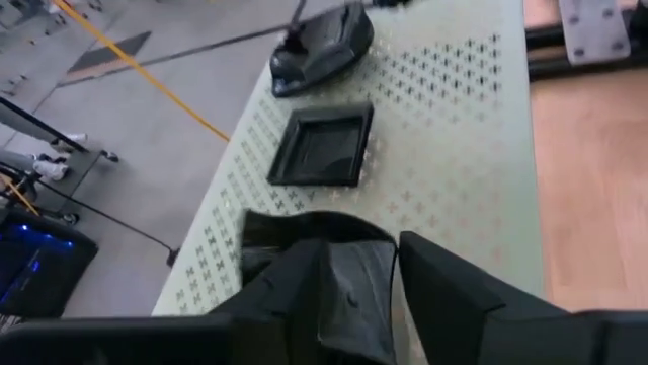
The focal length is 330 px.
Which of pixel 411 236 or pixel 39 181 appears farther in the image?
pixel 39 181

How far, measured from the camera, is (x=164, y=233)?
181.9 cm

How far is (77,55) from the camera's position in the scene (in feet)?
14.285

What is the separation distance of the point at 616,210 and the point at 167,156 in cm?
235.9

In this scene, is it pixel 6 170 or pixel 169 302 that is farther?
pixel 6 170

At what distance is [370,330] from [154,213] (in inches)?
84.02

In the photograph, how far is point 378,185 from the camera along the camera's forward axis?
198 mm

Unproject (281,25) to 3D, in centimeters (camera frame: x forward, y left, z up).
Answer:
(253.3, 34.6, 124.0)

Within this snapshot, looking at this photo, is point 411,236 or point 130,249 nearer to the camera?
point 411,236

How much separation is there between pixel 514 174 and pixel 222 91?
2461mm

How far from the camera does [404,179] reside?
0.628ft

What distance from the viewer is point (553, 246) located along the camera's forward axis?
27.5 cm

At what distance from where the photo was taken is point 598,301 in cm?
24.5

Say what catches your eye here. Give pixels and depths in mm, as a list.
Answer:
- square plate [324,147]: 218 mm

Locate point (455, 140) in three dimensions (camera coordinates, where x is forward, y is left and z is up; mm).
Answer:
(189, -74, 26)

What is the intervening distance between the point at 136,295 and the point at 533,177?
192.9cm

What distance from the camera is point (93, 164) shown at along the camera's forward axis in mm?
2370

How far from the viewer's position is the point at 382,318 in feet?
0.322
